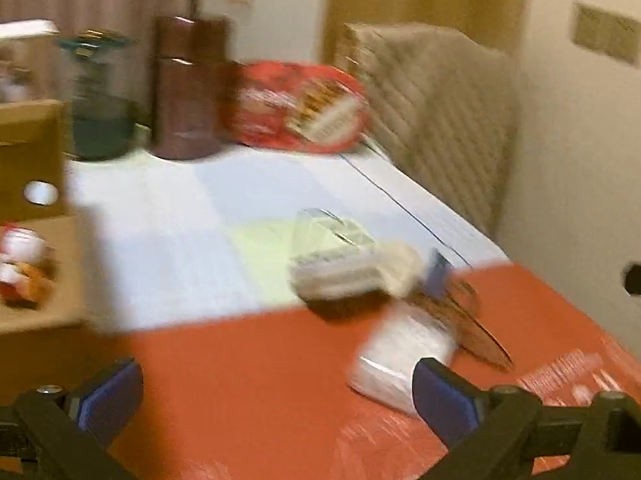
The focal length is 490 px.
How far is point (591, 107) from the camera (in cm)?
81.3
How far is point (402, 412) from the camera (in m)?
0.314
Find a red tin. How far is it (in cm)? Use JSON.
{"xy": [299, 104], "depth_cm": 68.6}
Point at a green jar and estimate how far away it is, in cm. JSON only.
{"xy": [99, 98], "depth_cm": 58.0}
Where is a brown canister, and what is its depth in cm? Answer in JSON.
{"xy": [185, 89], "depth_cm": 60.2}
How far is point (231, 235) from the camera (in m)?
0.496
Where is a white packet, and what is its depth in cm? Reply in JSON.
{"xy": [397, 354], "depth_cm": 32.8}
